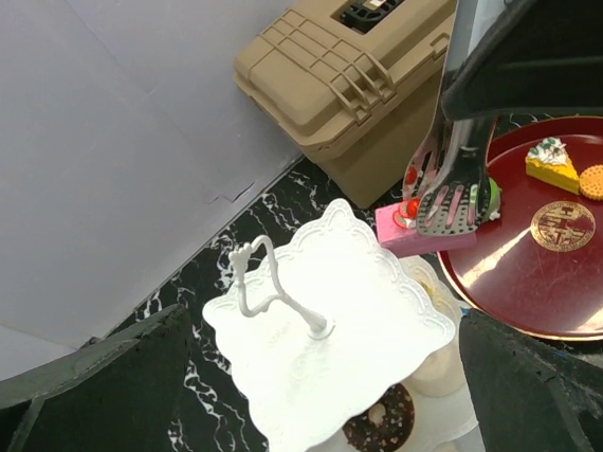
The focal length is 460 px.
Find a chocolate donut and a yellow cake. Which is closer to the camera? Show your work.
Chocolate donut: pixel (378, 429), depth ≈ 38.1 cm
Yellow cake: pixel (549, 164), depth ≈ 56.2 cm
Compare the depths: 38.1 < 56.2
Closer: chocolate donut
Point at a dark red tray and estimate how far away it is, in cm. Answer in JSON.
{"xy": [559, 290], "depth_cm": 51.9}
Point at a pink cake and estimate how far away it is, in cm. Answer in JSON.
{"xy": [400, 240], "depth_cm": 32.3}
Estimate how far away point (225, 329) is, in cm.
35.4
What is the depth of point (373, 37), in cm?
52.0
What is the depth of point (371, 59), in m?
0.509
